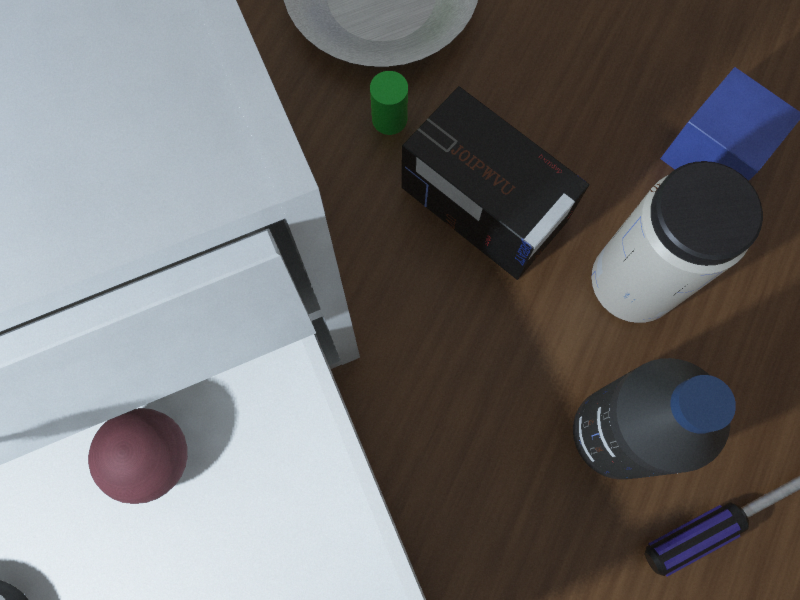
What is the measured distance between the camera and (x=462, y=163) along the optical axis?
1.743 ft

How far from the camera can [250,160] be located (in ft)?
0.889

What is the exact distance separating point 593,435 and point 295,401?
211 mm

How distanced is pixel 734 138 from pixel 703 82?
0.106m

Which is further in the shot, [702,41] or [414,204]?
[702,41]

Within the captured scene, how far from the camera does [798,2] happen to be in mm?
656

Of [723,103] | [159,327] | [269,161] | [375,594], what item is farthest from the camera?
[723,103]

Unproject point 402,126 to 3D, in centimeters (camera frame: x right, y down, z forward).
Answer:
(0.2, -14.3, 61.6)

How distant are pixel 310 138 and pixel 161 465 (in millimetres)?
289

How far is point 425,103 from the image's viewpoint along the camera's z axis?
62.8 centimetres

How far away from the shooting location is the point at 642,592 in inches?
20.68

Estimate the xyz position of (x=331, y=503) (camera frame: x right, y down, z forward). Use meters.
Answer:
(-0.048, 0.143, 0.524)

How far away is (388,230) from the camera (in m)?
0.597

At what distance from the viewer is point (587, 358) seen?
570mm

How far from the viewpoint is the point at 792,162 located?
0.615 metres

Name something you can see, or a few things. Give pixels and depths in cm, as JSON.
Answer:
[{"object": "block", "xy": [735, 127], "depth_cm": 55.4}, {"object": "ball", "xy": [138, 456], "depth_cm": 47.1}]

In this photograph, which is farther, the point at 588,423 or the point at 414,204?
the point at 414,204

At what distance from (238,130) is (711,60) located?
511mm
